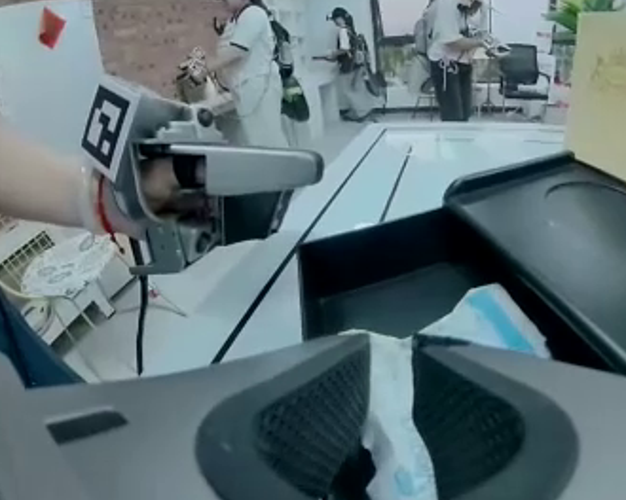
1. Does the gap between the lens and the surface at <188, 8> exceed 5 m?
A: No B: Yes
A: No
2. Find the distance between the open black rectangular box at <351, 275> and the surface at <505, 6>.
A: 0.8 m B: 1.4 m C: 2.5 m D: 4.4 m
D: 4.4 m
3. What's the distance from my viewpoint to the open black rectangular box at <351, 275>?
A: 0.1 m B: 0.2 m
B: 0.2 m
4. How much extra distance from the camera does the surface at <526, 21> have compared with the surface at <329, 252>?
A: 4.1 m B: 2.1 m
B: 2.1 m
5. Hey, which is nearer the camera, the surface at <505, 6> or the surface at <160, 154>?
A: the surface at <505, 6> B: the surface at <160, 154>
B: the surface at <160, 154>
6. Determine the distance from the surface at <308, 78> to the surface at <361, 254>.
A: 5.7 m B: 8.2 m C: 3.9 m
C: 3.9 m
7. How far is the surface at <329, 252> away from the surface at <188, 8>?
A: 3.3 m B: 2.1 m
A: 3.3 m
